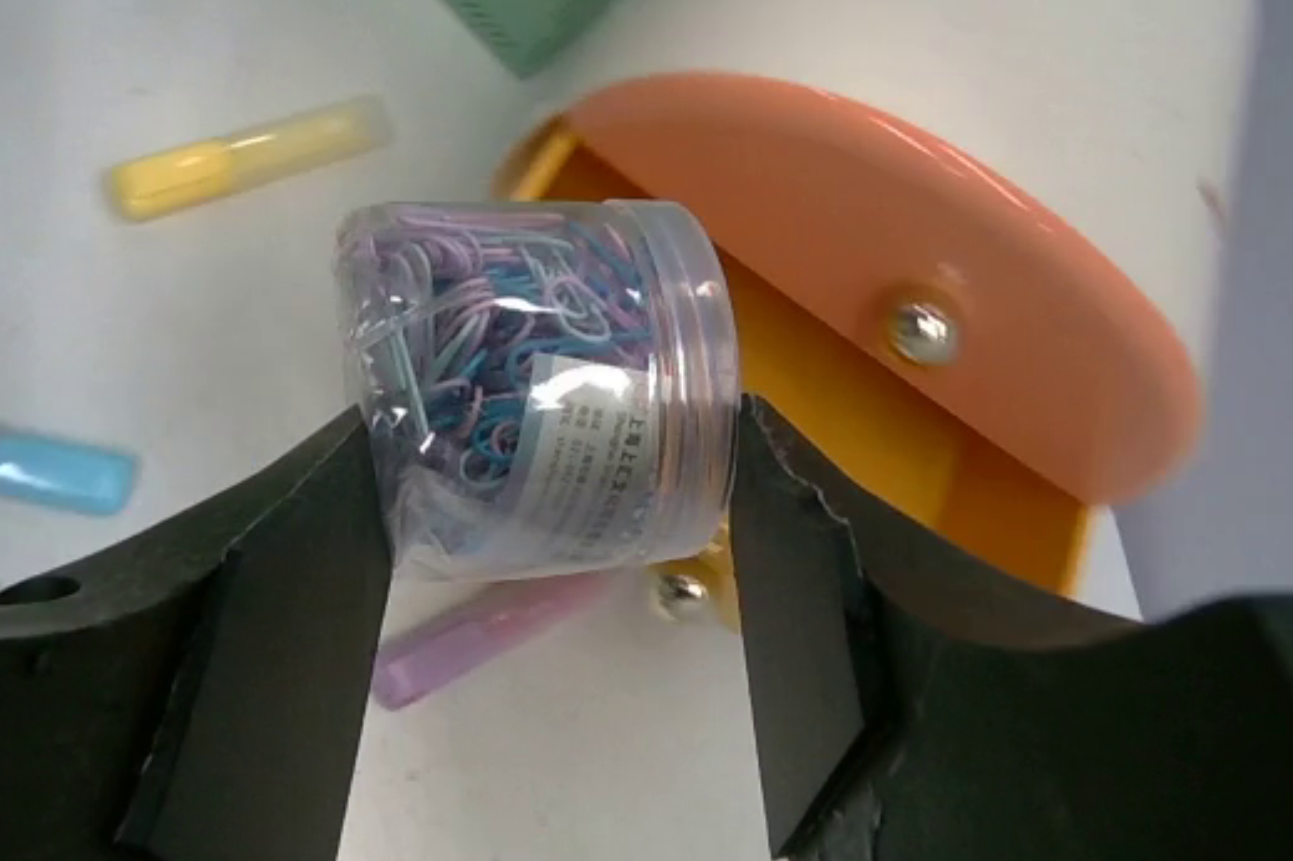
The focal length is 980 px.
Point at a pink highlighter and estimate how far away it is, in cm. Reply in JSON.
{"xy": [436, 655], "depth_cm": 37.4}
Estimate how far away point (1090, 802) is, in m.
0.047
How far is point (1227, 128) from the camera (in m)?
0.278
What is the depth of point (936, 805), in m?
0.062
